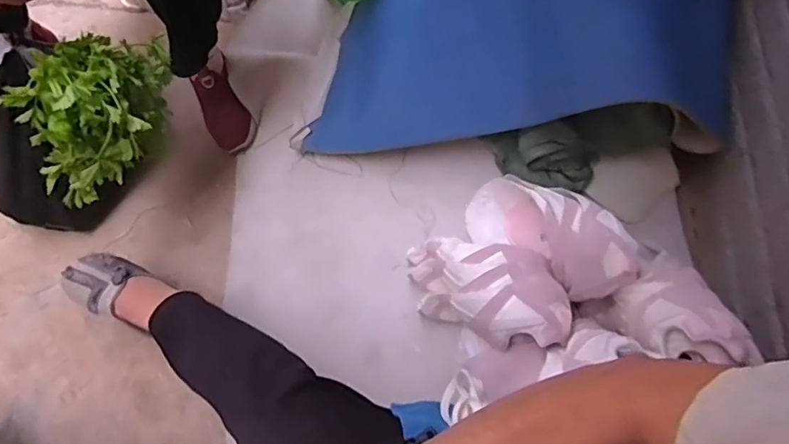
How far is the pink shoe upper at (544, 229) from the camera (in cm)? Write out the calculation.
Endpoints: (477, 190), (633, 280)
Real size ≈ 27.7 cm
Size in the image = √((633 − 477)² + (280 − 190)²) = 180 px
Focal length ≈ 540 px
Depth = focal length × real size / size in the image = 540 × 27.7 / 180 = 83.1 cm
